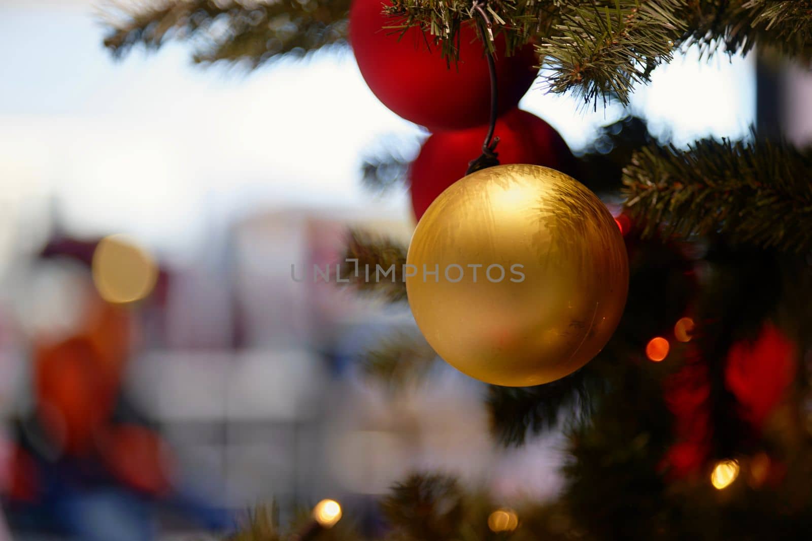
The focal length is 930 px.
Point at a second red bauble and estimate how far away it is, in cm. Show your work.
Position in the image: (468, 148)
Endpoints: (409, 174), (559, 135)
Apparent size = √((559 - 409)² + (174 - 135)²) = 155 px
Physical size ≈ 7.2 cm
Distance = focal length × physical size / apparent size = 930 × 7.2 / 155 = 43.2 cm
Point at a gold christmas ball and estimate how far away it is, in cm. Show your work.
Position in the image: (517, 275)
Endpoints: (407, 282), (628, 269)
Apparent size = √((628 - 407)² + (282 - 269)²) = 221 px
Physical size ≈ 8.1 cm
Distance = focal length × physical size / apparent size = 930 × 8.1 / 221 = 34.1 cm
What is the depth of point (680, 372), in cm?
50.1
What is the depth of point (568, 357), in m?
0.35
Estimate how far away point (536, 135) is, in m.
0.42
